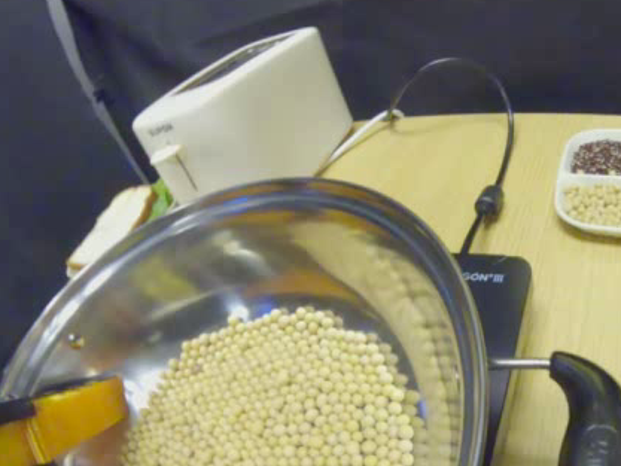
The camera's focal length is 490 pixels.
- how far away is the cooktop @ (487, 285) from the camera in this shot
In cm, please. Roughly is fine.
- Approx. 24cm
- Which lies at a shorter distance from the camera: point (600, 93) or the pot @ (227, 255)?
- The pot @ (227, 255)
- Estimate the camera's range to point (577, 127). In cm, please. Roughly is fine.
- Approx. 43cm
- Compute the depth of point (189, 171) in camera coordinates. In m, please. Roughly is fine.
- Approx. 0.43m
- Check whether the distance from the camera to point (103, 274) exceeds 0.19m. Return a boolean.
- True
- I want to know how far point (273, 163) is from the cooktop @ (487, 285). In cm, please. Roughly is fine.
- Approx. 28cm
